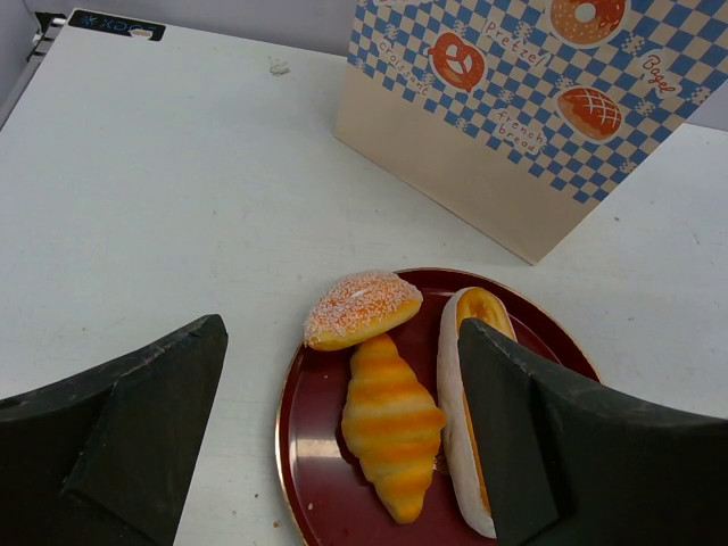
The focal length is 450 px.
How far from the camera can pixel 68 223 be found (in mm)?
421

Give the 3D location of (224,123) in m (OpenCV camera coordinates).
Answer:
(-0.152, -0.178, 0.516)

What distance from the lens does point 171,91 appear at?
1.724ft

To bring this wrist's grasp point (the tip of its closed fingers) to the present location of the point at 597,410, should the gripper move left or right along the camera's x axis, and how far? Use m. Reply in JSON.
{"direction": "right", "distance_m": 0.045}

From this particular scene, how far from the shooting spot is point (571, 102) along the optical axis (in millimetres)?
353

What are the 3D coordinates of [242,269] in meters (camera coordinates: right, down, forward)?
(-0.109, -0.008, 0.432)

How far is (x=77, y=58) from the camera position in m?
0.524

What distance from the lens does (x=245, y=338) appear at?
0.399 meters

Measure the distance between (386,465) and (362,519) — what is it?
50 mm

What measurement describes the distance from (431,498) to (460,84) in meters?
0.354

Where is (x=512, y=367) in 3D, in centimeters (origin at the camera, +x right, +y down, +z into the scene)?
(3.5, 2.0, 10.0)

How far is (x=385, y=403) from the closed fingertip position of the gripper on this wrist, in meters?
0.212

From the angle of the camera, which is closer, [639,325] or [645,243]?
[639,325]

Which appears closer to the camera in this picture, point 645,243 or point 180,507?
point 180,507

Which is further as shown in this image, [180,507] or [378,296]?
[378,296]

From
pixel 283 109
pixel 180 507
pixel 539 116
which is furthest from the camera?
pixel 283 109

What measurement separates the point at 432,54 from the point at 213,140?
25.7cm

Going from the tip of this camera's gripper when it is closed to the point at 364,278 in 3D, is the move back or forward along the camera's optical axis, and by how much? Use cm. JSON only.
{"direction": "forward", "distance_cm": 22.1}

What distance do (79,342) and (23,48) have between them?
0.426 meters

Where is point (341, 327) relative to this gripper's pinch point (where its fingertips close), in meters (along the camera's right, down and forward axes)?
(-0.005, 0.022, 0.196)

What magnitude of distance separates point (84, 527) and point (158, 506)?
0.025 metres

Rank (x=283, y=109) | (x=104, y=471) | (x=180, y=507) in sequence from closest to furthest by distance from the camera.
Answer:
(x=104, y=471) → (x=180, y=507) → (x=283, y=109)

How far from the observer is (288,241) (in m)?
0.455

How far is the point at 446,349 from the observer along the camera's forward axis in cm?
38.8

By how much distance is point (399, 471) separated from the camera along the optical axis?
331 millimetres

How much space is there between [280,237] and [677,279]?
46.8cm

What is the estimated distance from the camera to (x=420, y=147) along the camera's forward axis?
18.56 inches
